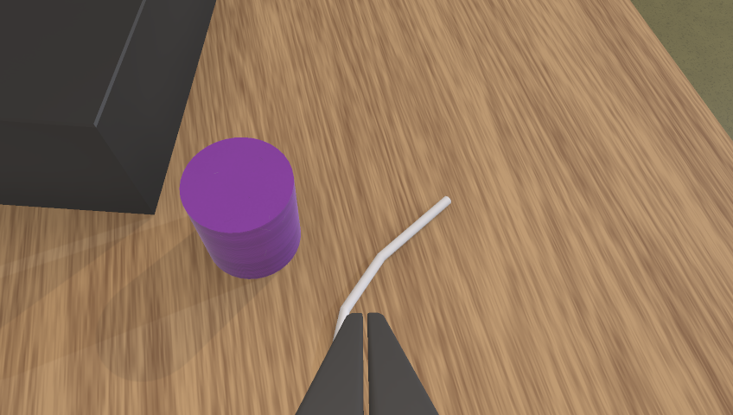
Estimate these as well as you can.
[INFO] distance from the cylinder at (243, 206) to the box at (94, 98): 6.2 centimetres.
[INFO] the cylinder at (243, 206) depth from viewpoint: 17.5 centimetres.
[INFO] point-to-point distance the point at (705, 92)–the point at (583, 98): 126.1 centimetres.
